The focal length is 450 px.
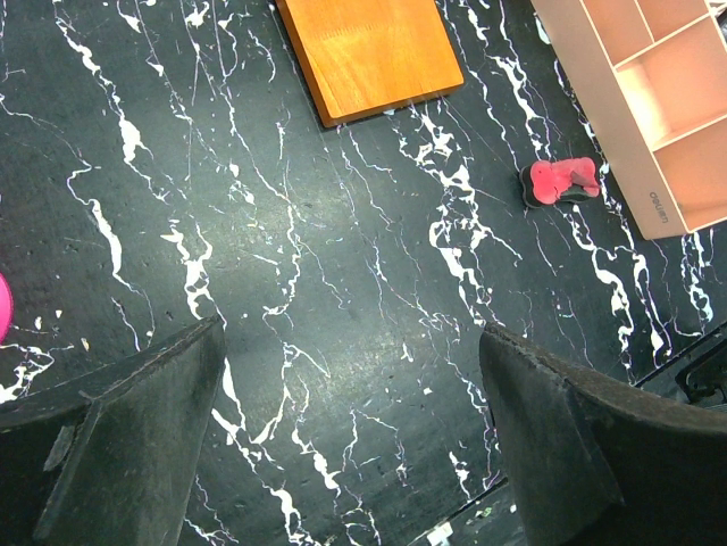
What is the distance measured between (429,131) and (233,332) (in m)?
0.220

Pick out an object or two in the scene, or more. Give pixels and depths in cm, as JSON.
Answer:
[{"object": "table", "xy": [352, 273], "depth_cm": 33.2}]

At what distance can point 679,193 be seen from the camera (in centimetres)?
43.3

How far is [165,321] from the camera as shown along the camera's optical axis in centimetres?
28.8

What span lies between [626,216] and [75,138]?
46.5cm

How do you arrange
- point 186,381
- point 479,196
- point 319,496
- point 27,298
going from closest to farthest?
1. point 186,381
2. point 27,298
3. point 319,496
4. point 479,196

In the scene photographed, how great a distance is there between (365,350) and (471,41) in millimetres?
280

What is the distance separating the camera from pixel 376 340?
13.17 inches

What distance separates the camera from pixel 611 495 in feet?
0.232

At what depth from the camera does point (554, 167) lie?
1.233ft

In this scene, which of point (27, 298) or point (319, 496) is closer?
point (27, 298)

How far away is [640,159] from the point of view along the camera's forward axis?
39.6 cm

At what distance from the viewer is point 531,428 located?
0.103m

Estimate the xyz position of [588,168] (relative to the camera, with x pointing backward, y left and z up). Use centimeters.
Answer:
(-38.9, -20.6, 9.4)

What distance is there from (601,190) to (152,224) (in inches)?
15.38

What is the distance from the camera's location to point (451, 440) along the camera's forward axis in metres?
0.349

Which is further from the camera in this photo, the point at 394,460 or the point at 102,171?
the point at 394,460

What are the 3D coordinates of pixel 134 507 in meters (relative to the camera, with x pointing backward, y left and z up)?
(-0.089, 0.045, -0.047)
